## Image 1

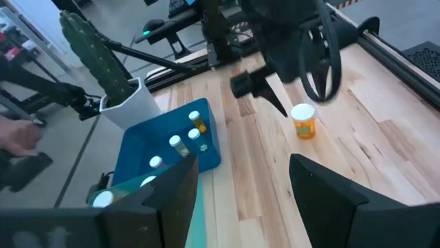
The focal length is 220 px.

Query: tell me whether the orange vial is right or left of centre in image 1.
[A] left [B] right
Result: B
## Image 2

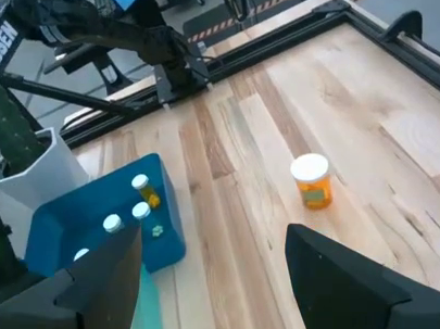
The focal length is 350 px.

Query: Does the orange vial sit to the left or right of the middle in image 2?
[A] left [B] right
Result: B
